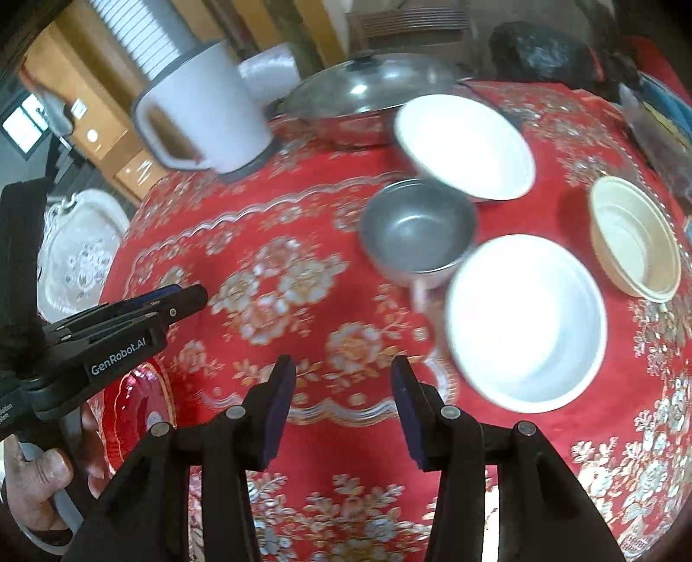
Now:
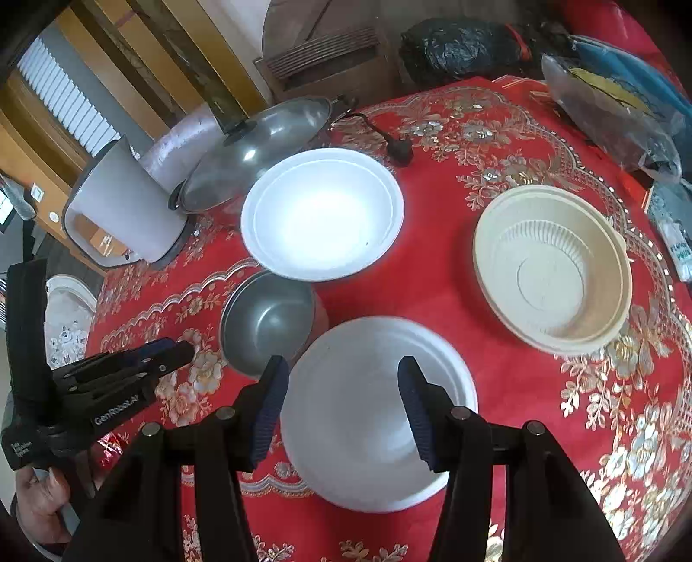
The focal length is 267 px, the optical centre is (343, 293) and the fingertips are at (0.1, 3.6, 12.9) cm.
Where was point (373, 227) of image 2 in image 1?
[510, 173]
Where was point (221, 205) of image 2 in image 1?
[338, 119]
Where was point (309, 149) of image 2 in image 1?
[446, 94]
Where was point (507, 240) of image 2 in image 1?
[602, 213]
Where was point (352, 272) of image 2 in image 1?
[504, 198]
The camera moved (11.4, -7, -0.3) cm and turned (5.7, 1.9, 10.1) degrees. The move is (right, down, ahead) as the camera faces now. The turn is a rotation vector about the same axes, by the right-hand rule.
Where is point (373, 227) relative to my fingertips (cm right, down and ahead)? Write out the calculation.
Match in image 1: (510, 173)
Lens distortion: too large to triangulate
Estimated depth: about 26.0 cm
Right of the camera: about 3.0 cm
Down from the camera: about -6.6 cm
From the fingertips = (right, down, depth) - fingertips = (3.0, -6.6, 26.0) - (0.1, 3.6, 12.9) = (2.9, -10.2, 13.1) cm
Would the fingertips close on that exact spot? no
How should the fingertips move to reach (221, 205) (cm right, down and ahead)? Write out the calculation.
Match in image 1: (338, 119)
Lens distortion: too large to triangulate
Estimated depth: about 27.3 cm
Right of the camera: about -14.1 cm
Down from the camera: about -10.1 cm
From the fingertips = (right, down, depth) - fingertips = (-14.1, -10.1, 27.3) - (0.1, 3.6, 12.9) = (-14.2, -13.7, 14.4) cm
Would the fingertips close on that exact spot? no
